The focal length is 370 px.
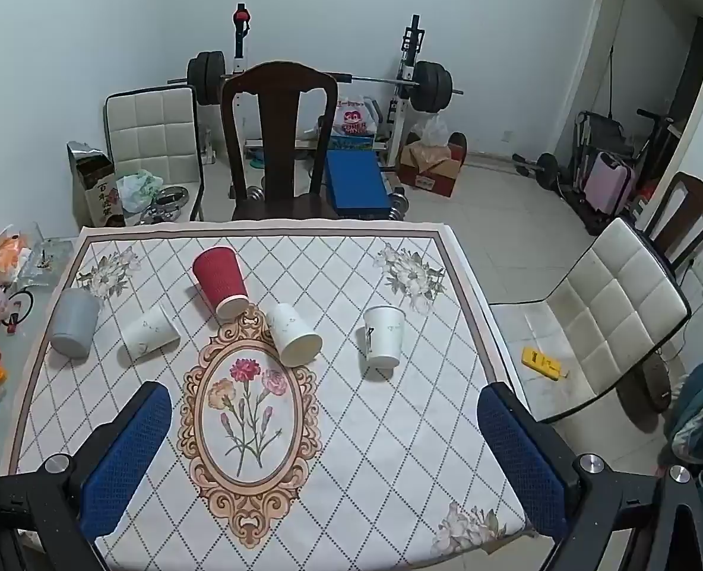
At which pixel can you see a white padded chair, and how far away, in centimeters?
(611, 316), 89.9 centimeters

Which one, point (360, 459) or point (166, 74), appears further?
point (166, 74)

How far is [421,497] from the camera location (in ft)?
1.504

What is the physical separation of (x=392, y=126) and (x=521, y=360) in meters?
1.764

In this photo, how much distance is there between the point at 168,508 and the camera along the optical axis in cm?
38.9

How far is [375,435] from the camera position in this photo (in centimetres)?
51.8

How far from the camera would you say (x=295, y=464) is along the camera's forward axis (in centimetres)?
47.2

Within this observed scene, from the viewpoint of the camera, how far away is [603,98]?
230.2cm

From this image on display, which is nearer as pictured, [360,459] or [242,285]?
[360,459]

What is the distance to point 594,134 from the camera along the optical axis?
230.4 cm

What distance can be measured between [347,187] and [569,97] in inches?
85.51

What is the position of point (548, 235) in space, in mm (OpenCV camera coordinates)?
(1337, -327, 2212)

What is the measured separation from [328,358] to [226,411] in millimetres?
186

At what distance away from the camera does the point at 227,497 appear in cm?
42.0

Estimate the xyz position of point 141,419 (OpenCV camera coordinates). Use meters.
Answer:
(-0.059, 0.038, 0.086)

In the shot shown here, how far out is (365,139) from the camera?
2.078 metres

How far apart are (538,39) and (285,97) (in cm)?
215.6

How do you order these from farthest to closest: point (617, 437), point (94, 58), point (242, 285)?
1. point (617, 437)
2. point (94, 58)
3. point (242, 285)
